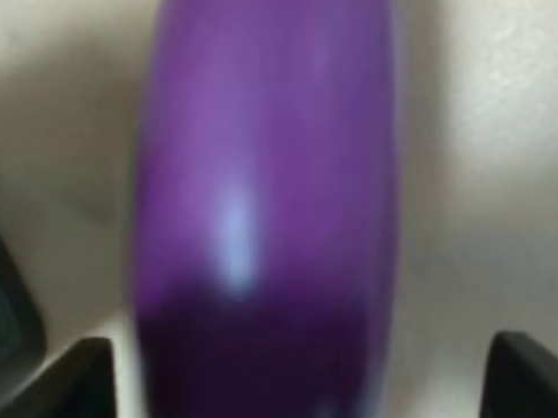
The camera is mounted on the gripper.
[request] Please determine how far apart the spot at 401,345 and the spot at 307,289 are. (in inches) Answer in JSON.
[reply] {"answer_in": 2.3}
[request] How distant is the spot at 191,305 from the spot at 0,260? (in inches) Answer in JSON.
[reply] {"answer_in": 2.4}
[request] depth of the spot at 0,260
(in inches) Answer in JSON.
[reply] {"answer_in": 6.1}
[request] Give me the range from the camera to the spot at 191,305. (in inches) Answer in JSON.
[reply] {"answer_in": 4.6}
